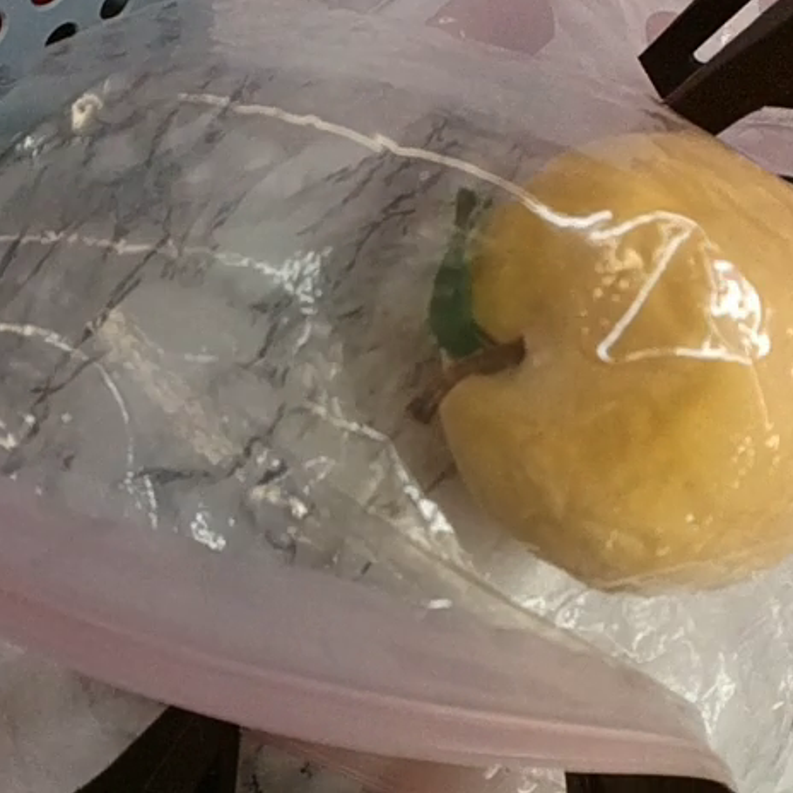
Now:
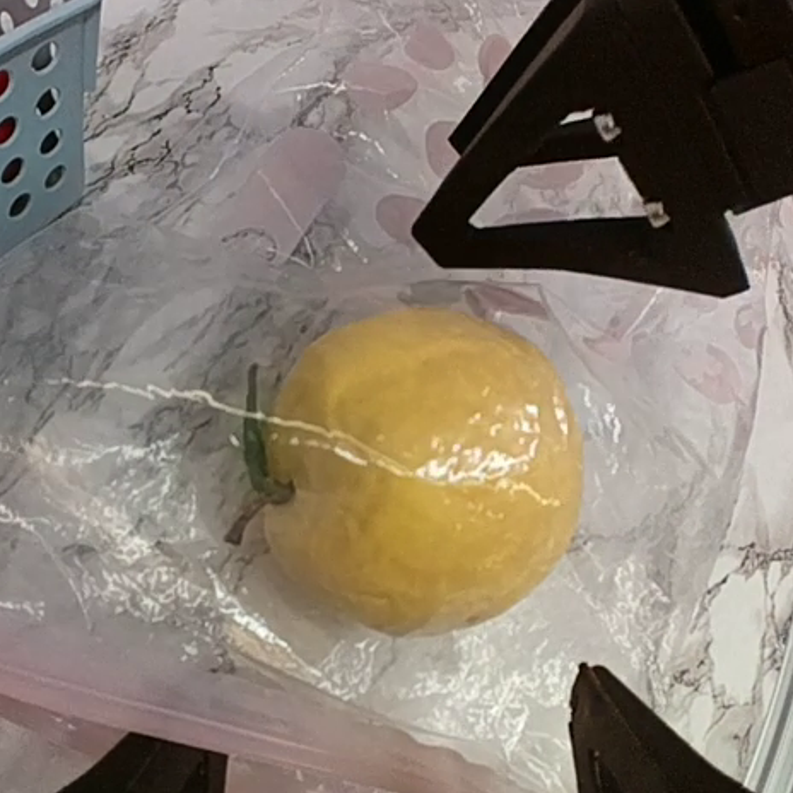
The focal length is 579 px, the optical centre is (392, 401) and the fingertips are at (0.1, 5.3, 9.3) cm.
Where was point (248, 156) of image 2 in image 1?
out of view
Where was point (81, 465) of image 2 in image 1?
[174, 354]
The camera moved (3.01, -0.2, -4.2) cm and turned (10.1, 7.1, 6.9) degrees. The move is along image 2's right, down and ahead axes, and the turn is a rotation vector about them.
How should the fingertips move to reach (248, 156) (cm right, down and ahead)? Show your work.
Match in image 1: out of view, so can't triangulate
Depth ~ 20.5 cm
Right of the camera ~ -5.6 cm
Down from the camera ~ -9.5 cm
From the fingertips = (right, down, depth) - fingertips = (-5.6, -9.5, 20.5) - (0.1, 5.3, 9.3) = (-5.7, -14.8, 11.2) cm
Would closing now pinch that exact spot? no
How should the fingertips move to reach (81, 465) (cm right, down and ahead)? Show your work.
Match in image 1: (174, 354)
Lens distortion: too large to triangulate
Depth ~ 14.4 cm
Right of the camera ~ -8.7 cm
Down from the camera ~ 1.8 cm
From the fingertips = (right, down, depth) - fingertips = (-8.7, 1.8, 14.4) - (0.1, 5.3, 9.3) = (-8.8, -3.5, 5.1) cm
Would closing now pinch that exact spot? no
